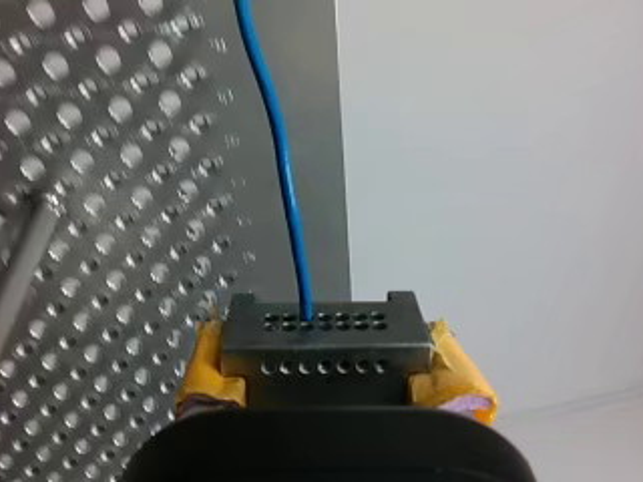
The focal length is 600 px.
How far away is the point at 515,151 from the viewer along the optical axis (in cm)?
104.6

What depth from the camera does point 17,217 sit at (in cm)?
26.0

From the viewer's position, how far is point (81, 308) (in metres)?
0.28

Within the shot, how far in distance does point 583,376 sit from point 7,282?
1385 mm

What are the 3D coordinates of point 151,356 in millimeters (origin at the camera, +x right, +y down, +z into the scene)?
(-87, 59, 307)

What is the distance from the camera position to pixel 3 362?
290 millimetres

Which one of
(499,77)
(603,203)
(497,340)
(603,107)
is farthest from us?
(497,340)

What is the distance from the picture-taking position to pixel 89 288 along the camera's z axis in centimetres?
28.1

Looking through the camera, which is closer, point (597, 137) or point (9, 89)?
point (9, 89)

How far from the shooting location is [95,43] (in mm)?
235

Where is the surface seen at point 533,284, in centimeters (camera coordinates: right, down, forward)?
(42.0, 8.6, 120.5)

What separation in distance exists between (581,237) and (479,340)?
283 millimetres

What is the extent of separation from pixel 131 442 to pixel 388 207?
2.461 ft

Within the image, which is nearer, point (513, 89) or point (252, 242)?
point (252, 242)

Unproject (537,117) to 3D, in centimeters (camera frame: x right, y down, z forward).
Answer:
(36.2, -20.7, 102.8)

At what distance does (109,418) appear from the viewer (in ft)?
1.05

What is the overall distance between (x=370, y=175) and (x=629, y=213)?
1.814 ft

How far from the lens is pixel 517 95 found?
996 mm

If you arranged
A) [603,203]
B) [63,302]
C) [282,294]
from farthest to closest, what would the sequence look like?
1. [603,203]
2. [282,294]
3. [63,302]

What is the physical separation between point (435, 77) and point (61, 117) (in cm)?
77.1

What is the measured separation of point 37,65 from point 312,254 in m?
0.14

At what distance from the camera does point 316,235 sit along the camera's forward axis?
0.966ft
